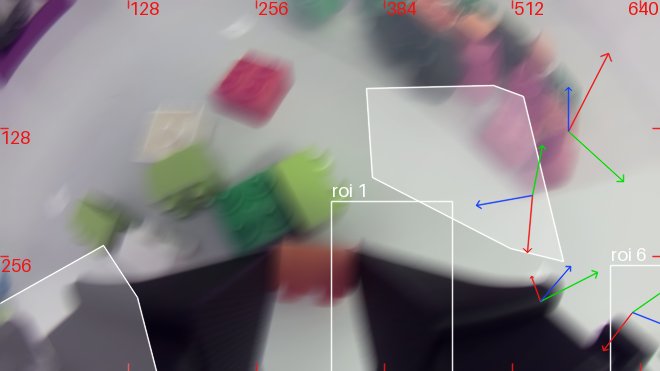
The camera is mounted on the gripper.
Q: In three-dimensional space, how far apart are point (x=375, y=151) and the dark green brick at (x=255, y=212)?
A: Roughly 75mm.
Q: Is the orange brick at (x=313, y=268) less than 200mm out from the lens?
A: Yes.
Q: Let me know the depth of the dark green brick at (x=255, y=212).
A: Roughly 120mm.
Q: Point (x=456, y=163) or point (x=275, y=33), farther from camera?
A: Point (x=275, y=33).
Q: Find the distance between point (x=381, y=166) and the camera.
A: Roughly 151mm.
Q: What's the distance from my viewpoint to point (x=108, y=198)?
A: Roughly 136mm.
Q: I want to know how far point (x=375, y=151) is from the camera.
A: Roughly 154mm.
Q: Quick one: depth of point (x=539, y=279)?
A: Roughly 136mm.
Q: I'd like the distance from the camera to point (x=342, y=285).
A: Roughly 99mm.
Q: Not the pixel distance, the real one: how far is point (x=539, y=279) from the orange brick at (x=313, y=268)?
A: Roughly 154mm.
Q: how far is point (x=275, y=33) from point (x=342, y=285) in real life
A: Roughly 176mm.
